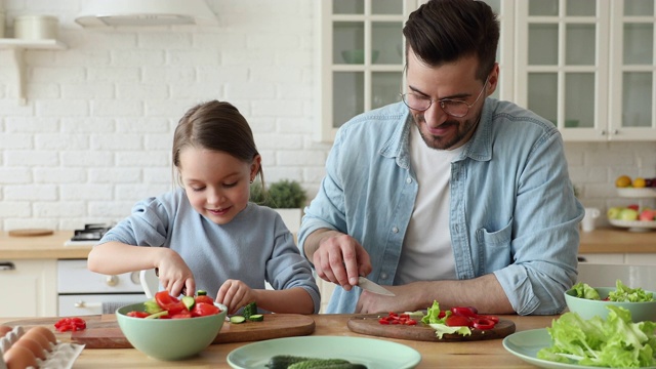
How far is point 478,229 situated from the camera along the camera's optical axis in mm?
2115

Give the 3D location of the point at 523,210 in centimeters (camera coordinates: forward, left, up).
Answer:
(207, -48, -6)

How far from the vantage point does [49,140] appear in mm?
4027

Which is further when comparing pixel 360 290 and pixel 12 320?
pixel 360 290

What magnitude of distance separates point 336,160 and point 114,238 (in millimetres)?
610

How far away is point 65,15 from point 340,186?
2.32 metres

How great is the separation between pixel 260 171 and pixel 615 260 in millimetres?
2023

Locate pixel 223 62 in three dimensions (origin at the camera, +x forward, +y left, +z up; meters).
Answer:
(4.07, 0.50, 0.59)

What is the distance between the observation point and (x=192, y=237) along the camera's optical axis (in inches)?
83.7

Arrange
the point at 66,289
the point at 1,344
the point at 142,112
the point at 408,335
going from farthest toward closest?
the point at 142,112 > the point at 66,289 > the point at 408,335 > the point at 1,344

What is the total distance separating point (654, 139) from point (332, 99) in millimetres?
1520

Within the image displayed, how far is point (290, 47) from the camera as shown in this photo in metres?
4.10

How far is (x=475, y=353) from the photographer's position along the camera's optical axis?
152 centimetres

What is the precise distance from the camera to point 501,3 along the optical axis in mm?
3854

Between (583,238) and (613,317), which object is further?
(583,238)

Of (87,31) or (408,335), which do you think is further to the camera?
(87,31)

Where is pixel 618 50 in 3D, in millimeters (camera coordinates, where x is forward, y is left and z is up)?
(3898, -1335, 615)

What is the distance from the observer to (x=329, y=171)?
2.27 meters

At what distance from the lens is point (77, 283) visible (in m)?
3.43

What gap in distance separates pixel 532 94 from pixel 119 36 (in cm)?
196

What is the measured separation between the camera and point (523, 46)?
3.87 m

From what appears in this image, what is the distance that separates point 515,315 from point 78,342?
961 mm

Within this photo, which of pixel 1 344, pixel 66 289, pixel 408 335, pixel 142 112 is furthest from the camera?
pixel 142 112
